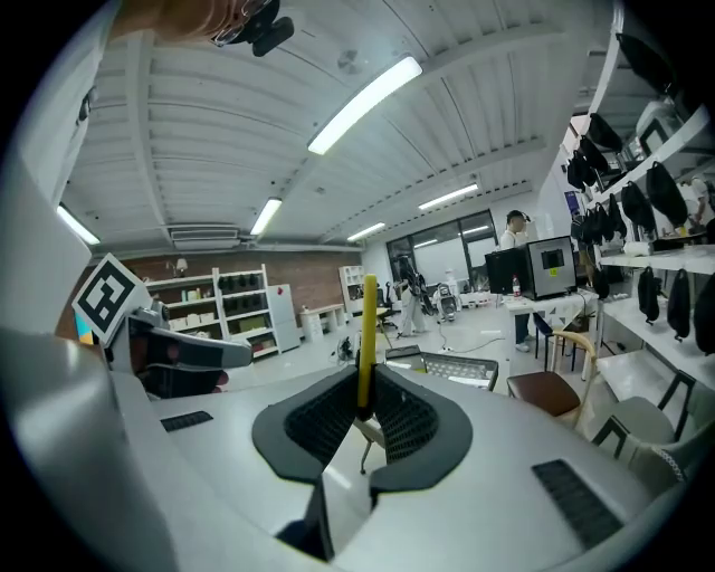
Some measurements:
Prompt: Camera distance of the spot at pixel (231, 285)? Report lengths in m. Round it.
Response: Approximately 2.75 m

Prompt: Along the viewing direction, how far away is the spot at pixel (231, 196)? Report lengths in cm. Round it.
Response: Approximately 200 cm

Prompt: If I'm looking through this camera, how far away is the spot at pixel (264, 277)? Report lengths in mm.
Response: Approximately 3291 mm

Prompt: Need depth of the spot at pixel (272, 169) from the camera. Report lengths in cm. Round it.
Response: Approximately 180 cm

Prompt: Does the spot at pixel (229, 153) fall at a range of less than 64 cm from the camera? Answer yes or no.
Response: No

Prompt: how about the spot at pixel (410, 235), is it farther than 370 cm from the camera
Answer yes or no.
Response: Yes

